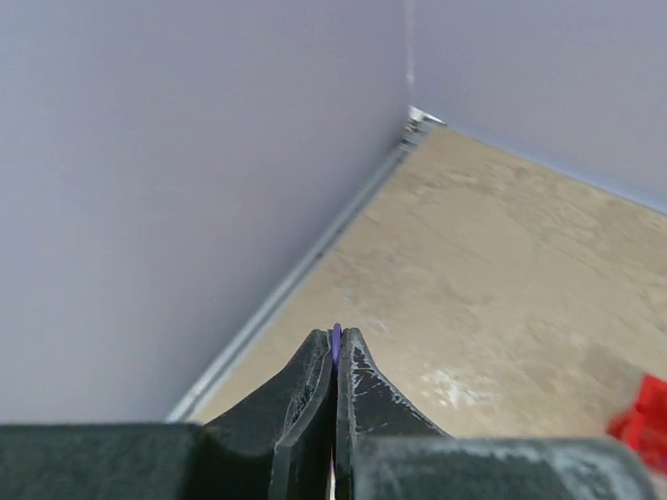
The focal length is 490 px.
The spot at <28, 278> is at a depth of 14.5 inches.
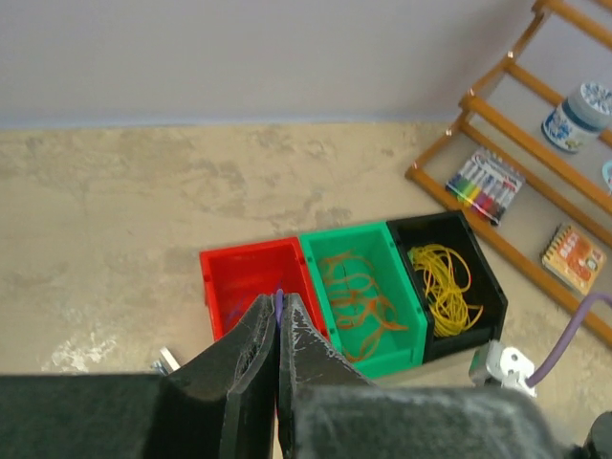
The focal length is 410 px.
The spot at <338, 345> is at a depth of 17.6 inches.
